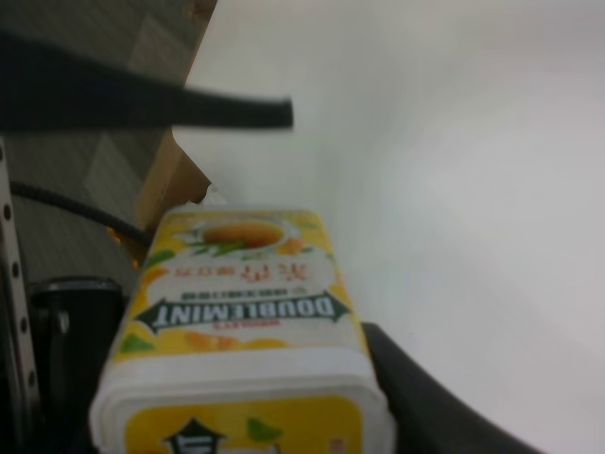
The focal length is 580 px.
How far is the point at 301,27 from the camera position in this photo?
48.3 centimetres

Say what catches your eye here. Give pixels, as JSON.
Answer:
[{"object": "grey floor", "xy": [114, 142]}]

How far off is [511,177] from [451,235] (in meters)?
0.052

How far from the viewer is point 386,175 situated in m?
0.413

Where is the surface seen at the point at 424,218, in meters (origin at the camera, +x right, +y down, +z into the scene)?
(0.078, -0.014, 0.389)

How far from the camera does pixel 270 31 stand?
511mm

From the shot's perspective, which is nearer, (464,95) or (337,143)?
(464,95)

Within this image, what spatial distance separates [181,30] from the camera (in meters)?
1.675

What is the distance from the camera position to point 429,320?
1.250 ft

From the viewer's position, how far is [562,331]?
12.69 inches

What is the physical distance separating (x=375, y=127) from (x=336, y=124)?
0.040m

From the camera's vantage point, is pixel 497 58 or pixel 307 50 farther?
pixel 307 50

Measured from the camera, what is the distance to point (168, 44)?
171.7cm

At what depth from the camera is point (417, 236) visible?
1.287ft

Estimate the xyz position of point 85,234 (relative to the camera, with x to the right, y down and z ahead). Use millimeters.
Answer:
(-768, -19, 2010)

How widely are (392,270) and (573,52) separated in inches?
6.80

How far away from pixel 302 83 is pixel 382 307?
0.198 meters

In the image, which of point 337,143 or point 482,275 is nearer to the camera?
point 482,275
